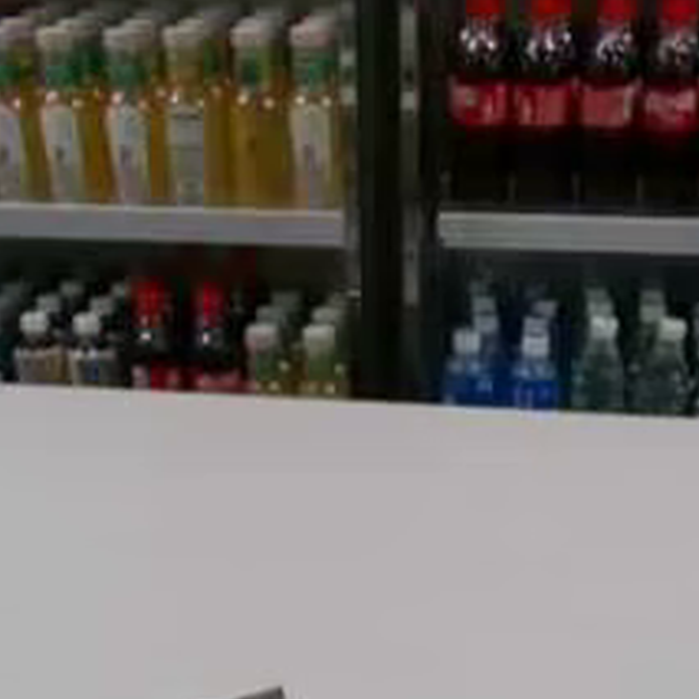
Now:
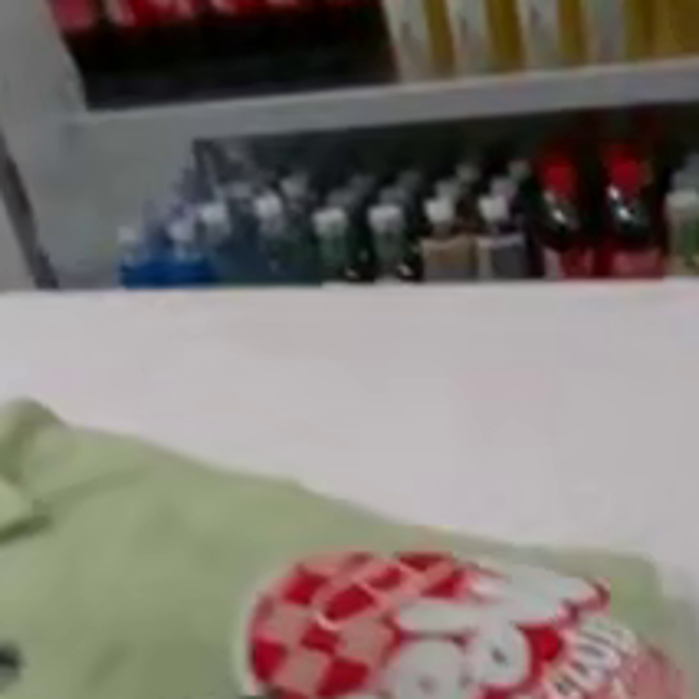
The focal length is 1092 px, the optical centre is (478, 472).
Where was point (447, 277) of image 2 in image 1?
[44, 382]
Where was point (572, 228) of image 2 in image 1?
[160, 348]
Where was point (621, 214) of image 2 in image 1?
[204, 340]
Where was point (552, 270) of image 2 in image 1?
[141, 385]
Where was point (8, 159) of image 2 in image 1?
out of view
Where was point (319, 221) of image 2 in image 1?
out of view
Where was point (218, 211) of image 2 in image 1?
out of view
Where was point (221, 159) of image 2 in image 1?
out of view
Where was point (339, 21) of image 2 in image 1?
out of view
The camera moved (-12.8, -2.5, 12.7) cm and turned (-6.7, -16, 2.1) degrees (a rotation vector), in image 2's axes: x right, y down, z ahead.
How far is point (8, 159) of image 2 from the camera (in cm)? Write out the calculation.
Same point in image 1: out of view, so can't triangulate
Depth by eye ≈ 132.6 cm
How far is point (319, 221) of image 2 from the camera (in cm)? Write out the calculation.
Same point in image 1: out of view, so can't triangulate
Depth by eye ≈ 133.8 cm
